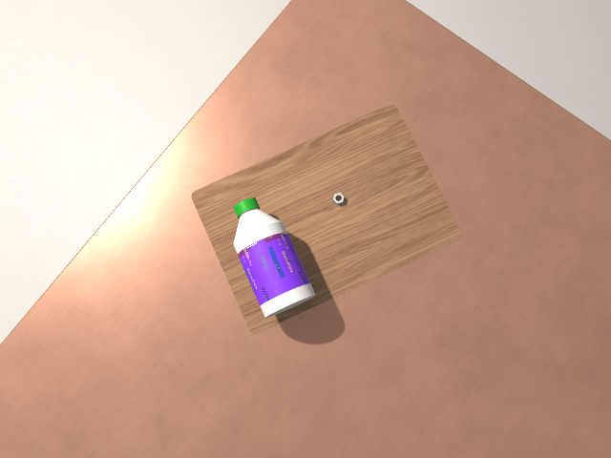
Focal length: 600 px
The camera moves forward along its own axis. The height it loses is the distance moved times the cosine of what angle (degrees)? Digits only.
10
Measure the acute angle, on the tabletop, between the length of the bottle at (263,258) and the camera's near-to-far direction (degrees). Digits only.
24
